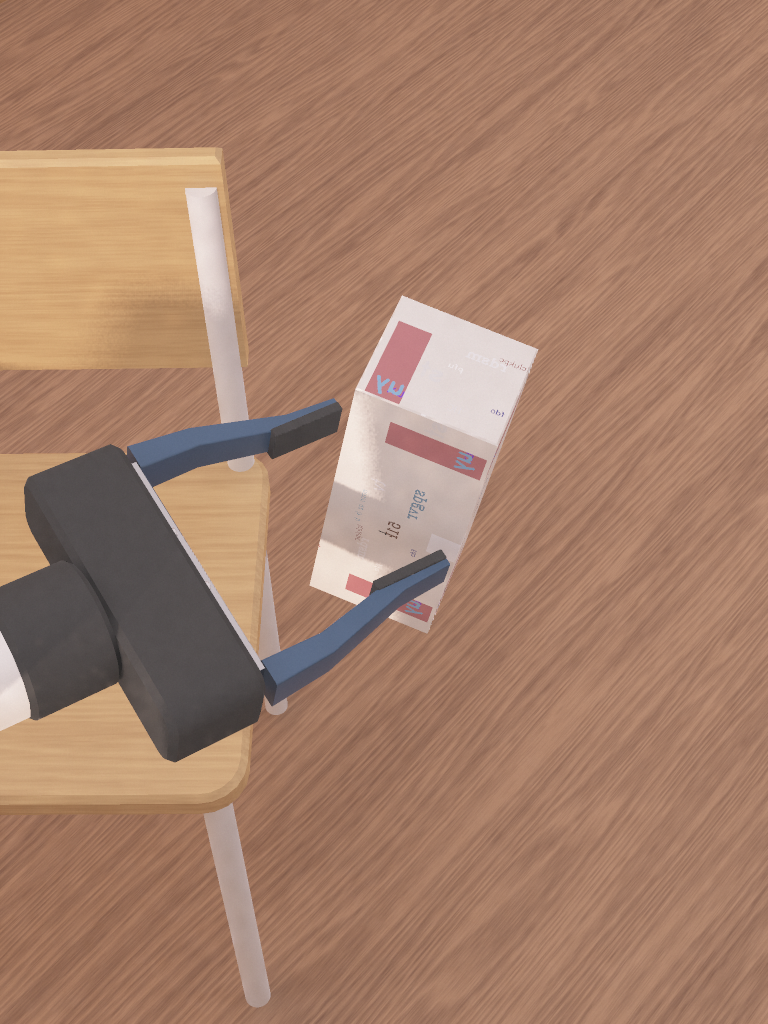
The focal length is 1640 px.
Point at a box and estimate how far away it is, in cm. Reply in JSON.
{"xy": [418, 452], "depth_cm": 80.0}
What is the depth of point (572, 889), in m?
1.89
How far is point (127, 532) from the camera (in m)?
0.80
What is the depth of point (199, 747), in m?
0.78
